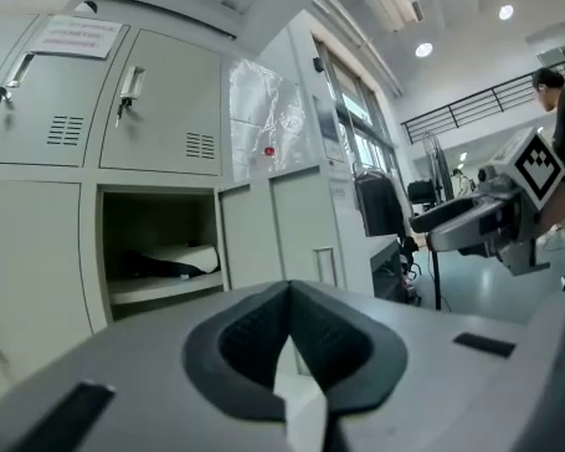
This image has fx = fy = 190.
Question: Is the spot at (393,256) or the spot at (429,63) the nearer one? Answer in JSON.
Answer: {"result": "spot at (393,256)"}

Question: From where this photo was taken, how far away is the spot at (313,34) (feet)? Answer in JSON.
Answer: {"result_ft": 7.9}

Question: Check: the spot at (437,97) nearer than 30ft to camera? Answer in JSON.
Answer: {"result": true}

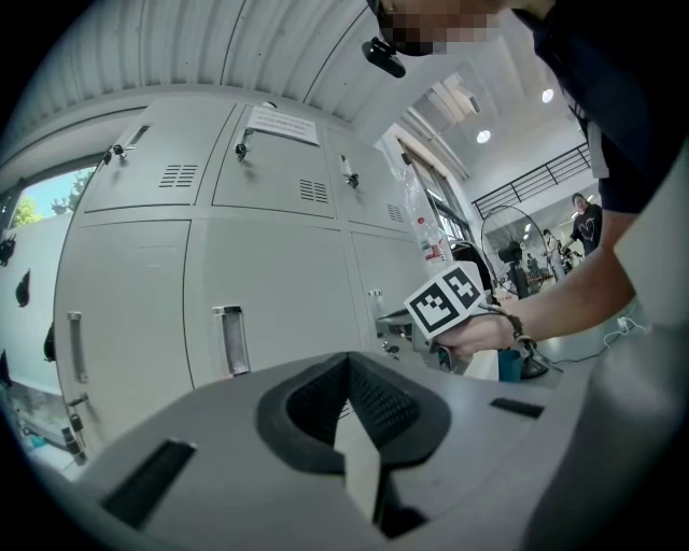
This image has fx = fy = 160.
Question: Is the spot at (403,132) or the spot at (365,221) the nearer one? Answer in JSON.
Answer: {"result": "spot at (365,221)"}

Question: From where this photo was taken, how far away is the spot at (284,349) (feet)? Answer in JSON.
Answer: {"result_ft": 0.8}

Question: Check: the spot at (383,149) nearer than 4.5ft to camera? Answer in JSON.
Answer: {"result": false}

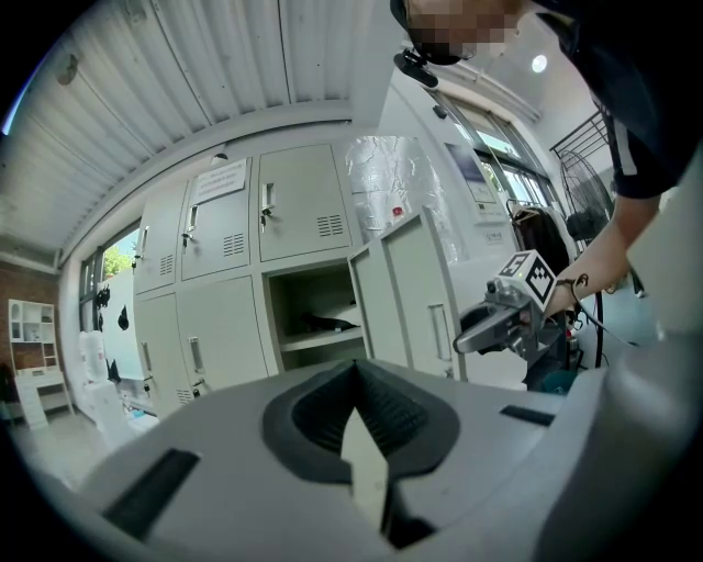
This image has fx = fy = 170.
Question: Is the spot at (441,369) or the spot at (417,351) the nearer one? Answer in JSON.
Answer: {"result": "spot at (441,369)"}

Question: From where this photo was taken, how far away is the spot at (400,337) (feet)? Answer in JSON.
Answer: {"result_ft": 1.0}

Question: Check: the spot at (464,191) nearer than 1.7ft to camera? Answer in JSON.
Answer: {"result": false}

